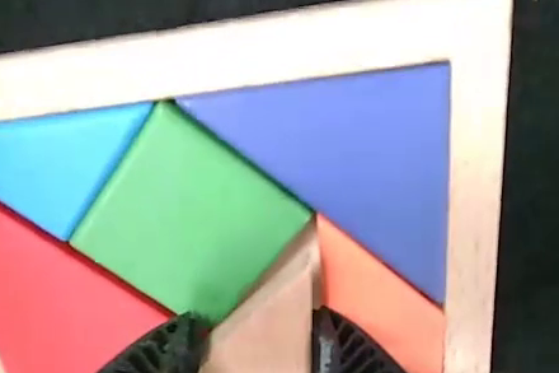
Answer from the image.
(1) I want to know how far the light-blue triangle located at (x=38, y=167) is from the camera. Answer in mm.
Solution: 122 millimetres.
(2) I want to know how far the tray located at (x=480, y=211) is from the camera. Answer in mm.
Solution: 125 millimetres.
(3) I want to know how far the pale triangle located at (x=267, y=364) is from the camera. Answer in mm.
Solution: 130 millimetres.
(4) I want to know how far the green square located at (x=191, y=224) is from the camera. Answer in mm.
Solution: 127 millimetres.
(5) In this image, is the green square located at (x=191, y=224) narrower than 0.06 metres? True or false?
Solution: True.
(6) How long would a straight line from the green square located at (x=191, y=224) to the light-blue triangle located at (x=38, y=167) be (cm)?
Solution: 3.4 centimetres.
